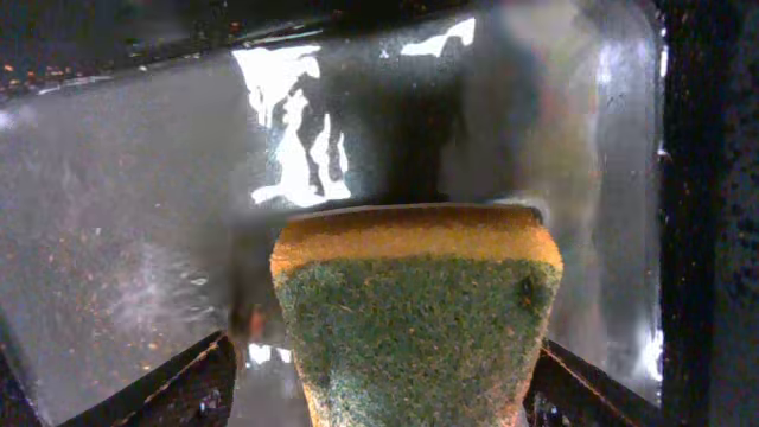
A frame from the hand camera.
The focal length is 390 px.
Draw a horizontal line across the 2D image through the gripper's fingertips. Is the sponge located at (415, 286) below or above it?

The sponge located at (415, 286) appears above the gripper's fingertips in the 2D image.

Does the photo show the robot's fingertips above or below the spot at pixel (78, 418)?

In the photo, the robot's fingertips are above the spot at pixel (78, 418).

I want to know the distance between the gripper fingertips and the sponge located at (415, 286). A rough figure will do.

The gap is 4 cm.

